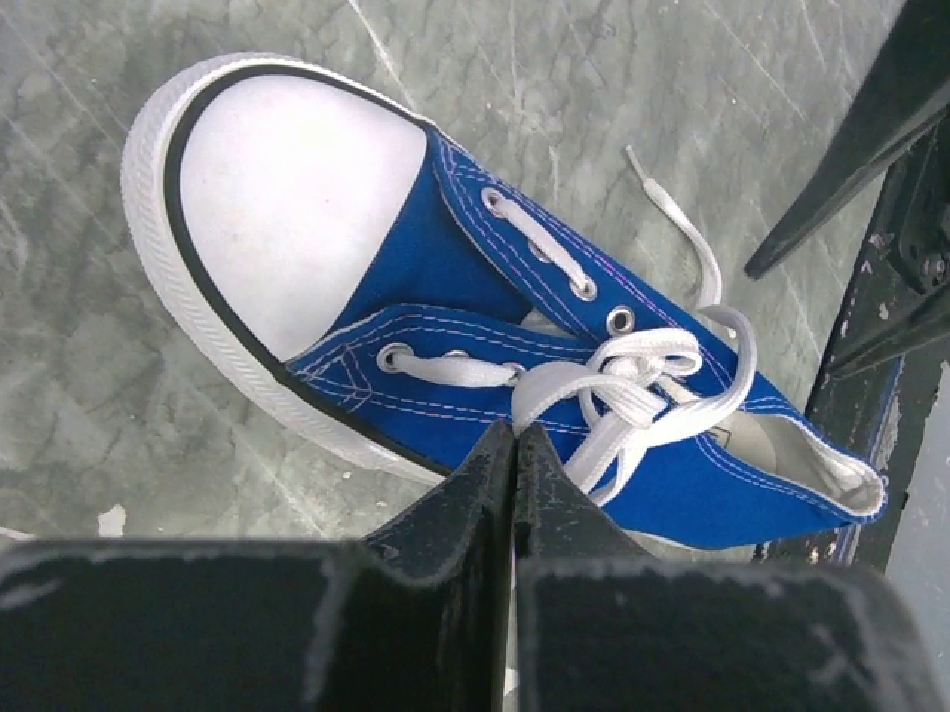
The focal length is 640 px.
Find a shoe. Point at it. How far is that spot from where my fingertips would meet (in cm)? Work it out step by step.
Where the fingertips would meet: pixel (519, 435), depth ≈ 14.9 cm
Shoe: pixel (405, 310), depth ≈ 16.0 cm
Ahead = object depth − fingertip depth = 16.0 − 14.9 = 1.1 cm
Right of the fingertips ≈ -2.9 cm
Down from the fingertips ≈ -3.0 cm
Total distance = √(ahead² + right² + down²) = √(1.1² + (-2.9)² + (-3.0)²) = 4.3 cm
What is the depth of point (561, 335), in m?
0.182
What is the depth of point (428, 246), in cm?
16.1
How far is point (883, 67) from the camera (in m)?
0.145
